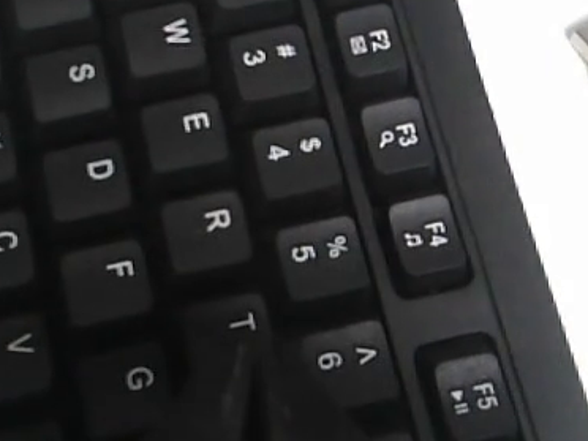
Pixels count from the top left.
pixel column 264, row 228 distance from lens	140 mm
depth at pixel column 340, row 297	137 mm
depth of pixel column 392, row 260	139 mm
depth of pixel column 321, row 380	133 mm
